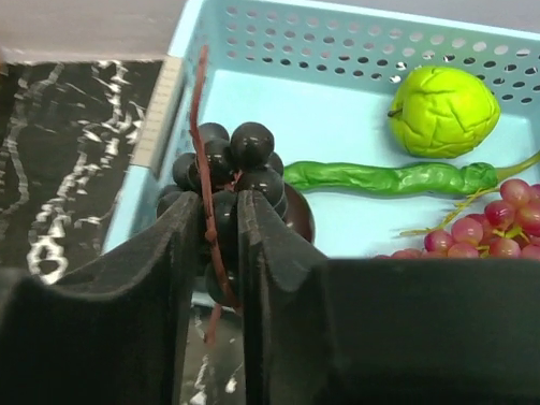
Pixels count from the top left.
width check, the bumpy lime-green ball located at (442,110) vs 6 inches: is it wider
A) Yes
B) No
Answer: B
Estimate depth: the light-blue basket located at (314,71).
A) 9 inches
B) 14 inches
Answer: B
